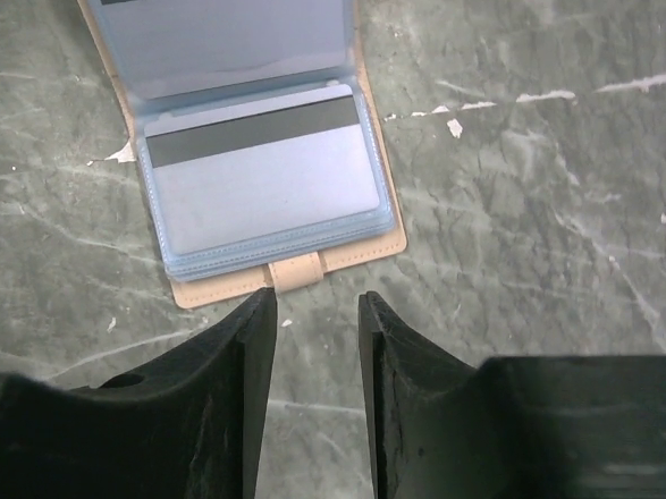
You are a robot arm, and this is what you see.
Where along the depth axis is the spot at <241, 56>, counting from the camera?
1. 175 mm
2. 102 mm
1
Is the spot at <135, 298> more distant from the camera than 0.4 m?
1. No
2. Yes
1
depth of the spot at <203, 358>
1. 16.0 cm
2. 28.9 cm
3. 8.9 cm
3
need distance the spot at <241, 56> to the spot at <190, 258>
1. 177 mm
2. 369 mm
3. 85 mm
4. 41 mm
3
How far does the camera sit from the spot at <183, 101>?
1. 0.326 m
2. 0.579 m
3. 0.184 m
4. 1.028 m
3
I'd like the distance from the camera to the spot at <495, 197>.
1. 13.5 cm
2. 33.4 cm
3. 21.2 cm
3
